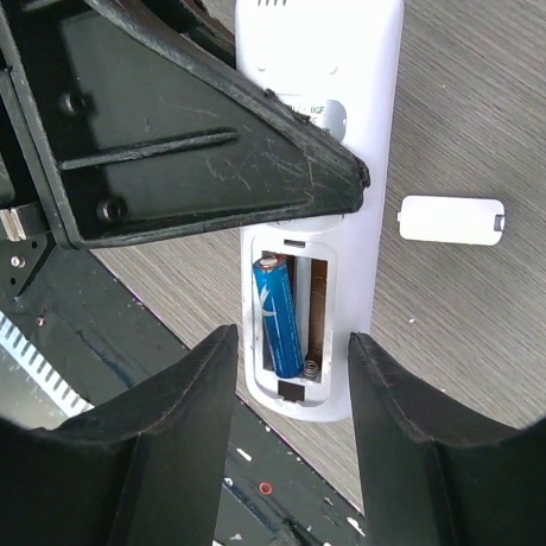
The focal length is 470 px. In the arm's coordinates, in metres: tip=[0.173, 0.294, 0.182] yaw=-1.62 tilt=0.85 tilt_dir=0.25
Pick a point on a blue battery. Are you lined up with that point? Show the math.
Blue battery: at (270, 271)
Going straight down, the gripper lands at: (291, 339)
Offset right in the image ≈ -0.003 m
Offset up in the image ≈ 0.022 m
Image right, in the arm's axes = (cos(yaw), sin(yaw)) = (cos(-1.62), sin(-1.62)) = (-0.049, -0.999)
Image up, in the arm's axes = (-sin(yaw), cos(yaw)) = (0.999, -0.049)
Move = offset right * image right + offset up * image up = -0.003 * (-0.049, -0.999) + 0.022 * (0.999, -0.049) = (0.022, 0.002) m
Goal = tip + move = (0.173, 0.294) + (0.022, 0.002) = (0.195, 0.296) m
Distance to move = sqrt(0.022^2 + 0.002^2) = 0.022 m
Lined up (within 0.02 m)? 0.022 >= 0.02, so no
